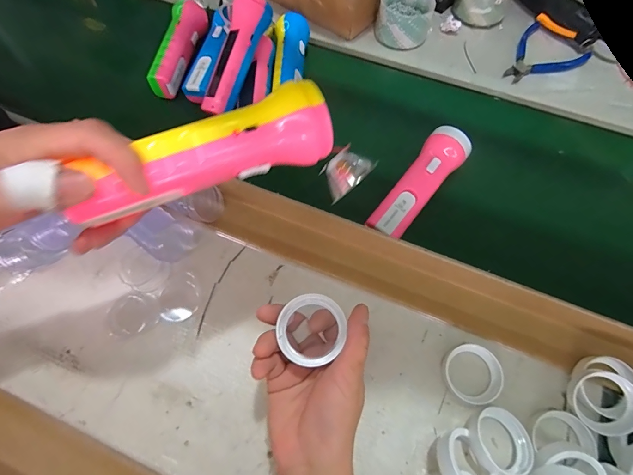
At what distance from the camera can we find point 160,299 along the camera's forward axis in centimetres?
37.8

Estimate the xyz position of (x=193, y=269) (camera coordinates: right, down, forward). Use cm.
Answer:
(-13.8, 3.6, 39.0)

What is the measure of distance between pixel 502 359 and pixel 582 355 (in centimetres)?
8.1

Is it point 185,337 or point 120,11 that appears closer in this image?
point 185,337

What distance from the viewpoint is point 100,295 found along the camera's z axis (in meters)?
0.38

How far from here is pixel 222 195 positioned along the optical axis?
41.5 cm

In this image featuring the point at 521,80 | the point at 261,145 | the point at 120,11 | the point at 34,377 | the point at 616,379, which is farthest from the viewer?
the point at 120,11

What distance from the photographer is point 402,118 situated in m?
0.48

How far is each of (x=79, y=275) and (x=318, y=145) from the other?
0.33 meters

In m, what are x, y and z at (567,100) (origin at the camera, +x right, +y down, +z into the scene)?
(0.369, -0.202, 0.510)

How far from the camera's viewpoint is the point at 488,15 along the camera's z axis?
22.83 inches

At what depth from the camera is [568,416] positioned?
319 millimetres

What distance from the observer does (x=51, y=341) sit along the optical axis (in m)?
0.36

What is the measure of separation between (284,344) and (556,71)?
1.901ft

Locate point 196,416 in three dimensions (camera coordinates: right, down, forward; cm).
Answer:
(-11.6, 17.3, 33.6)

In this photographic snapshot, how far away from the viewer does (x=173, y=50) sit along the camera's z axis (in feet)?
1.63

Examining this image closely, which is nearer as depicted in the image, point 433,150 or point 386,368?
point 386,368

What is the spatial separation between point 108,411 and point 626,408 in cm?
48.6

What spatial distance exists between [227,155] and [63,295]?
312 millimetres

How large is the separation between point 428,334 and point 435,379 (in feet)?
0.14

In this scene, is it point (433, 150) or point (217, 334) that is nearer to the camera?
point (217, 334)

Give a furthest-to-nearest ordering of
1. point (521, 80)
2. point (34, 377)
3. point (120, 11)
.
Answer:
1. point (120, 11)
2. point (521, 80)
3. point (34, 377)

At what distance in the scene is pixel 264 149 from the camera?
212mm
